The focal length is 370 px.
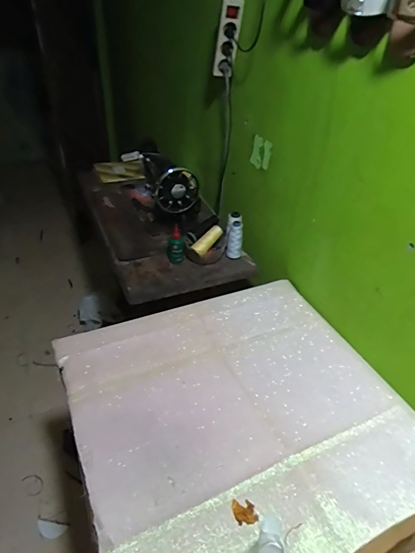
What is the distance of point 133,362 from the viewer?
2.599ft

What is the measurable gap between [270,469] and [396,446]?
0.234 meters

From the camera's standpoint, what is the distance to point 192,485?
60.2 cm

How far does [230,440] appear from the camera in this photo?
2.178ft

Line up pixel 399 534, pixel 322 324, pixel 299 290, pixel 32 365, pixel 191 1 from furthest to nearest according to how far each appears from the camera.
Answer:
pixel 32 365 > pixel 191 1 > pixel 299 290 > pixel 322 324 > pixel 399 534

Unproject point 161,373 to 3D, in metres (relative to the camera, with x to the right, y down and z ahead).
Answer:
(-0.096, 0.202, 0.781)

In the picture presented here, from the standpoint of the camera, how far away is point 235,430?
67.8 cm

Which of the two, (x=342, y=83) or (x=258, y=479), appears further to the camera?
(x=342, y=83)

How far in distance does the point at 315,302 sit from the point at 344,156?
1.216ft

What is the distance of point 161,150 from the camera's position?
49.87 inches

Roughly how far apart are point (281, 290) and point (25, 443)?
44.21 inches

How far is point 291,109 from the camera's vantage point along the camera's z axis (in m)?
0.868

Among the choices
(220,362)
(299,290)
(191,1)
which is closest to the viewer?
(220,362)

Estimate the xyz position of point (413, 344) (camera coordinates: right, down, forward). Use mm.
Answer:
(398, 132, 722)

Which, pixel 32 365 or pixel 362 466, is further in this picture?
pixel 32 365

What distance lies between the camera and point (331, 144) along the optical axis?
75.0cm

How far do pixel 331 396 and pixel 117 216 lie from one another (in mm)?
879

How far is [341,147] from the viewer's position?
73.3 cm

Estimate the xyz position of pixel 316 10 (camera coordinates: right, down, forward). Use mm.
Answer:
(200, -489, 687)

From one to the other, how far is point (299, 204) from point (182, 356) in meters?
0.460

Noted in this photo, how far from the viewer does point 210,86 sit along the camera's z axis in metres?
1.252

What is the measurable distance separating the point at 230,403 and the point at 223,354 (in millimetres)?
120
